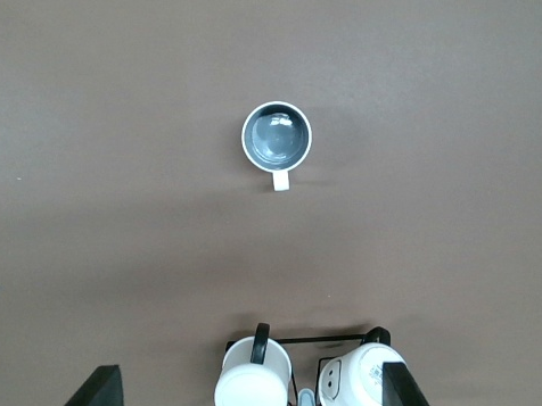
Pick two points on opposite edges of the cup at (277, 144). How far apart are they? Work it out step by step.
True span ~ 8.7 cm
Edges: (254, 163), (307, 120)
Span in the image = sqrt((307 - 254)**2 + (163 - 120)**2) = 68 px
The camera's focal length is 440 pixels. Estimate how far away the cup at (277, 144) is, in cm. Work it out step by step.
Distance from the camera = focal length * true span / span in the image = 440 * 8.7 / 68 = 56.3 cm
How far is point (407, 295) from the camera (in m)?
0.651
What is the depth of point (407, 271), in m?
0.645
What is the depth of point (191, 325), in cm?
66.9
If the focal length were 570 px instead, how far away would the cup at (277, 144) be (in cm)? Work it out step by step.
Distance from the camera = focal length * true span / span in the image = 570 * 8.7 / 68 = 72.9 cm
